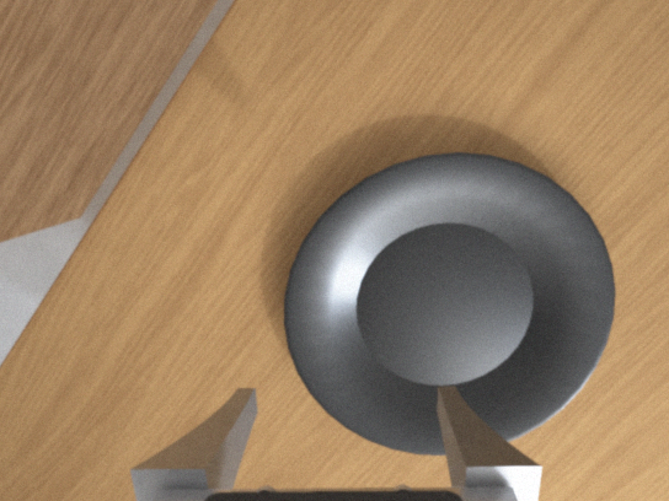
Q: Robot self-check: advance 5.2 cm in gripper direction; still short of pixel 64,349? Write 1 for yes and 0 for no.
A: 1
Q: Please give the three-axis offset from the jaws to pixel 204,219. Use cm. Roughly is fine.
A: 10 left, 4 up, 11 forward
Q: does the gripper need to shift left to line up with the plate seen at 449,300
Write 1 for yes and 0 for no.
A: 0
Q: how far ahead along the gripper direction is the plate
Use cm. Roughly is fine. Number only.
A: 11
Q: Quick one: lateral offset from the jaws to pixel 64,349? Use cm. Roughly is fine.
A: 20 left
